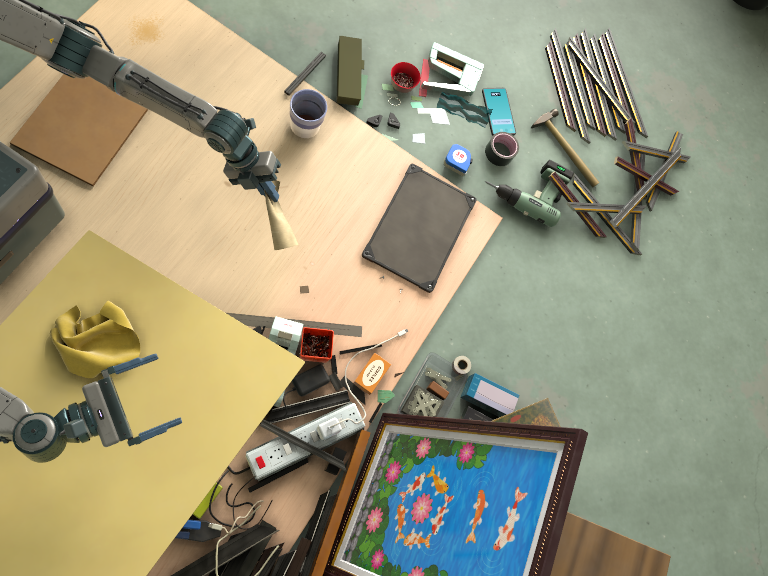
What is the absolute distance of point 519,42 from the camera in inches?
82.61

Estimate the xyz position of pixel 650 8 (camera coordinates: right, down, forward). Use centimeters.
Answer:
(86.9, -91.1, 225.1)

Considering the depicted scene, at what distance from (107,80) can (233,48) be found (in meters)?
0.559

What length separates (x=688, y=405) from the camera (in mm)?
1850

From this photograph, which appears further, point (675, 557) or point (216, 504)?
point (675, 557)

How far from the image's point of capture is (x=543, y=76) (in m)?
2.078

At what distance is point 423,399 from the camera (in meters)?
1.667

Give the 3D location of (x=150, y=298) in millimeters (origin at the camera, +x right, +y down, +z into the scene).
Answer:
(-474, 21, 1402)

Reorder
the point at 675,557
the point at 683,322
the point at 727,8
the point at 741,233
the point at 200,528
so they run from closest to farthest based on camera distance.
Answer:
the point at 200,528 < the point at 675,557 < the point at 683,322 < the point at 741,233 < the point at 727,8

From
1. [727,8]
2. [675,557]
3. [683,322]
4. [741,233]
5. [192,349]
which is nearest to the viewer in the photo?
[192,349]

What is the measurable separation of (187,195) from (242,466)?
0.678 m

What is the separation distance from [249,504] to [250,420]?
28.0cm

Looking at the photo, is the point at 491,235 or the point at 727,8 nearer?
the point at 491,235

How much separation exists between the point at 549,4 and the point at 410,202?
34.06 inches

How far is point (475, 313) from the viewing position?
180.2 cm

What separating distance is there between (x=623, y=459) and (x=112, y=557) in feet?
4.001

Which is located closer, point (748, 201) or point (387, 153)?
point (387, 153)

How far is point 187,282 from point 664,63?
1.622 m

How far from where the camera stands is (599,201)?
1.986 metres

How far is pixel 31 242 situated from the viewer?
154.6cm

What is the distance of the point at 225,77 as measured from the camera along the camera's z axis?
6.059ft

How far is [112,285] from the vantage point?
1.394 metres

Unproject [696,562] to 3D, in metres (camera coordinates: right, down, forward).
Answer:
(0.780, 0.685, 1.724)
